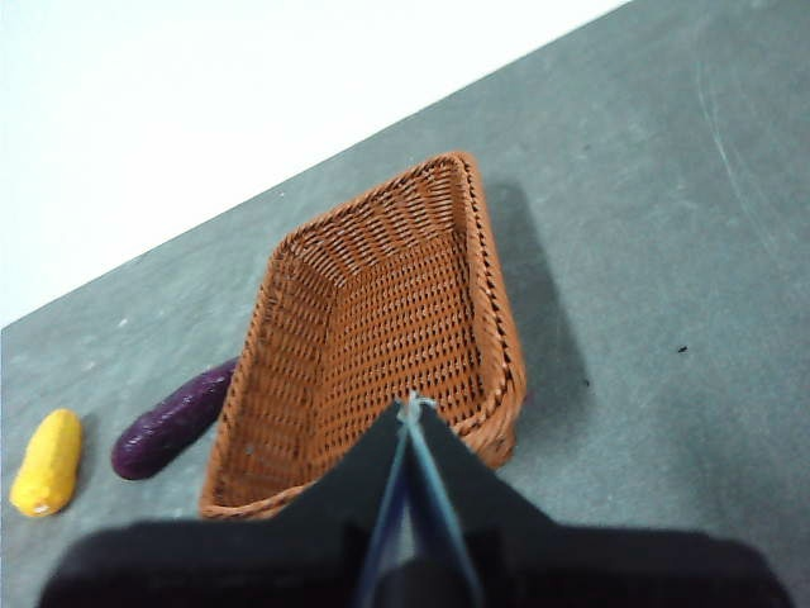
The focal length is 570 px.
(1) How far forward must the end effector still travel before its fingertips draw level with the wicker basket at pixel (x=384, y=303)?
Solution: 31.5 cm
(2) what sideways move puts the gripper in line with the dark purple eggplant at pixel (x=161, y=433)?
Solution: 19.7 cm to the left
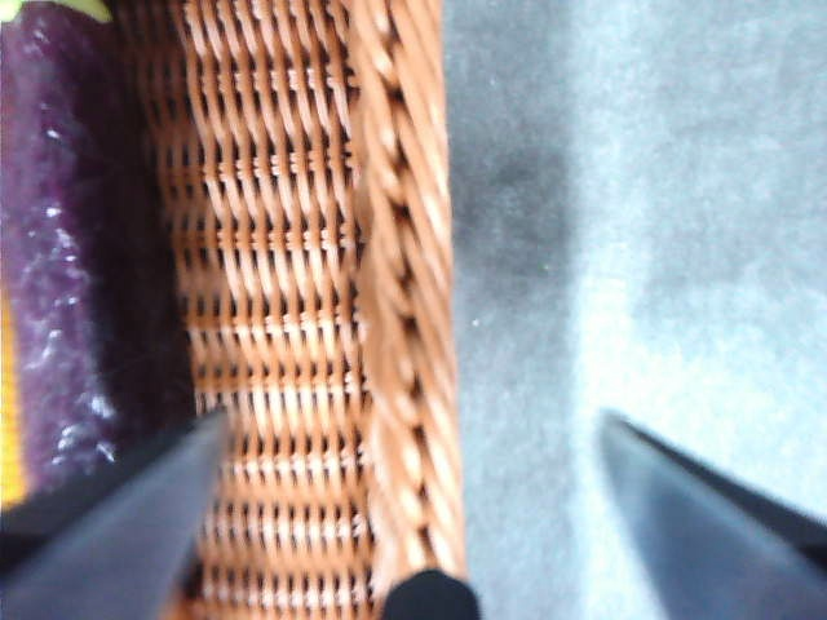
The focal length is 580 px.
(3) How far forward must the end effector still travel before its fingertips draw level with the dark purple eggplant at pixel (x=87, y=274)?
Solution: 2.7 cm
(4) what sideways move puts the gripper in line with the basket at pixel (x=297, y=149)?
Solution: 3.4 cm to the left
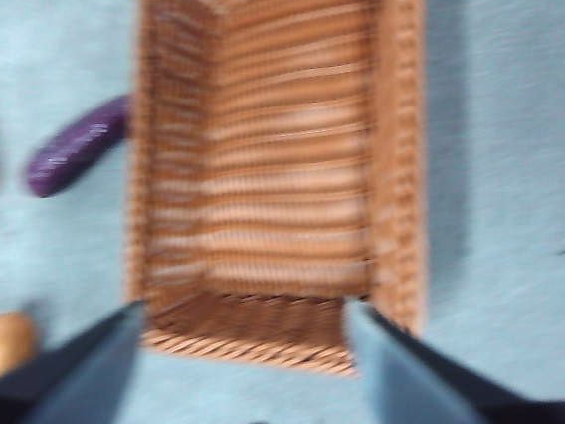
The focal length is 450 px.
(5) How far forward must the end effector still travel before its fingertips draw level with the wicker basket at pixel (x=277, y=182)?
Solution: 21.0 cm
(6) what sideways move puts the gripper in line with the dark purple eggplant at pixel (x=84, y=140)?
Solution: 14.2 cm to the left
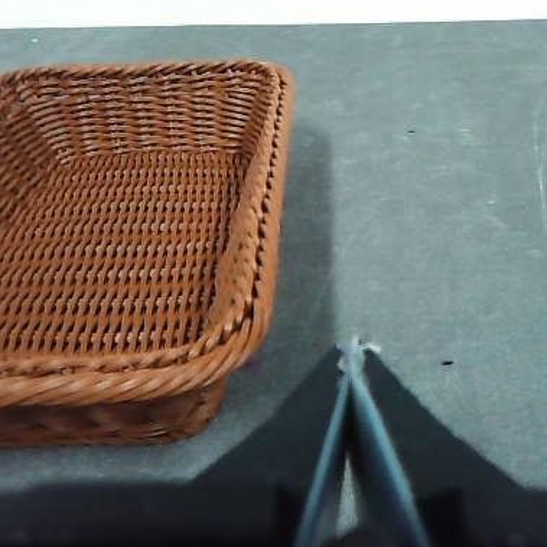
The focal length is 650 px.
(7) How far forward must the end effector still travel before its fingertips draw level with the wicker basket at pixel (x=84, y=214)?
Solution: 24.8 cm
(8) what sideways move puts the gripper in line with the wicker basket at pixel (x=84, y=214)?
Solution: 15.7 cm to the left
